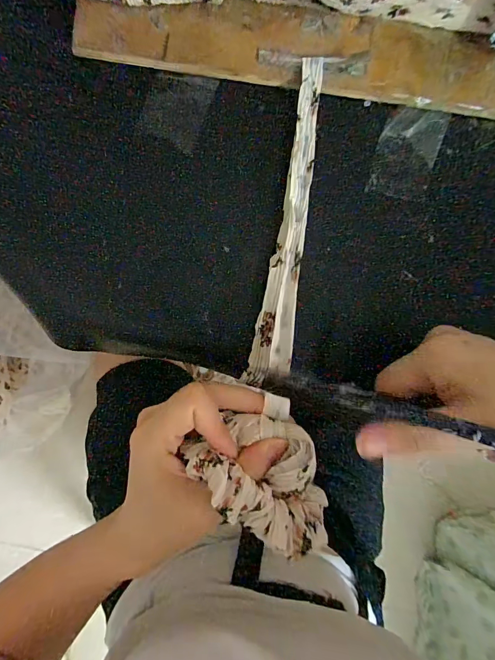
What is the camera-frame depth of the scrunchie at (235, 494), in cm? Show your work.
Opposite edges: (180, 455), (315, 455)
Actual span parallel to the image plane ≈ 8.1 cm
Apparent span = 315 - 180 = 135 px
Focal length ≈ 350 px
Distance = focal length · actual span / apparent span = 350 · 8.1 / 135 = 21.0 cm
